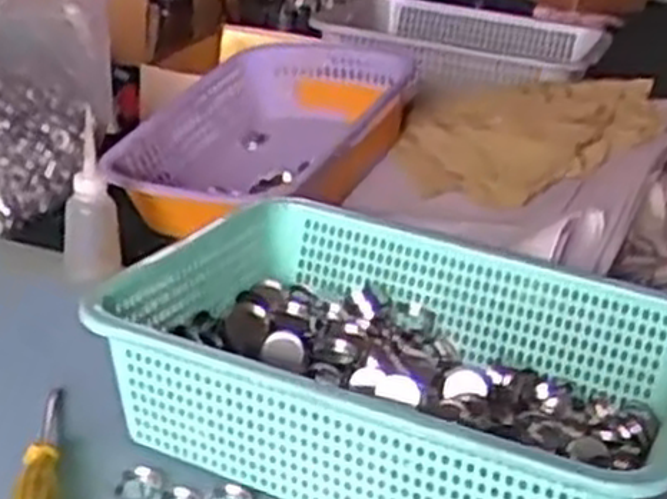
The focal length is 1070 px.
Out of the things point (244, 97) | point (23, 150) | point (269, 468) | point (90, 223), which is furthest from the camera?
point (244, 97)

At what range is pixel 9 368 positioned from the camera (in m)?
1.03

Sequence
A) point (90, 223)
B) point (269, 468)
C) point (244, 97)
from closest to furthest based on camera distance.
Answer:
point (269, 468) → point (90, 223) → point (244, 97)

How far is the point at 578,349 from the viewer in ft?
2.85

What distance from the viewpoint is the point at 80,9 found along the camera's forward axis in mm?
1180

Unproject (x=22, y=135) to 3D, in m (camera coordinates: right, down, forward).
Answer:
(-0.337, -0.124, 1.154)

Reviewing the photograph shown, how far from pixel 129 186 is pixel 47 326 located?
17.8cm

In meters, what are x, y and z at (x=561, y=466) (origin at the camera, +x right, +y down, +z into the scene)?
(0.128, 0.122, 0.596)

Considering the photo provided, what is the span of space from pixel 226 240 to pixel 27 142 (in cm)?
36.2

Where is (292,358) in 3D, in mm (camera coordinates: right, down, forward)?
(-32, 86, 838)

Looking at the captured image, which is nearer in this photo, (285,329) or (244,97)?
(285,329)

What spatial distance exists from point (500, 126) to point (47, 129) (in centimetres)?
51.0

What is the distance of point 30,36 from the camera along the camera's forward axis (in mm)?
1219

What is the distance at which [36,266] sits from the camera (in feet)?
3.60

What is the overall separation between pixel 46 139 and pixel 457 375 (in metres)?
0.55

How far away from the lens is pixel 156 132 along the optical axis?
1.24 metres

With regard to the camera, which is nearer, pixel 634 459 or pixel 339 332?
pixel 634 459

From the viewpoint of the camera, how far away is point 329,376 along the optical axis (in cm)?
84.1

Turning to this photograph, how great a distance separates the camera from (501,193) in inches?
44.73

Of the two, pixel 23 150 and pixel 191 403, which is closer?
pixel 191 403

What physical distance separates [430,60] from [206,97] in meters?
0.39

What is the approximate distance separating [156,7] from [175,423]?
1069 millimetres

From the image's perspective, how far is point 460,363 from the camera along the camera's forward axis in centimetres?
89.9
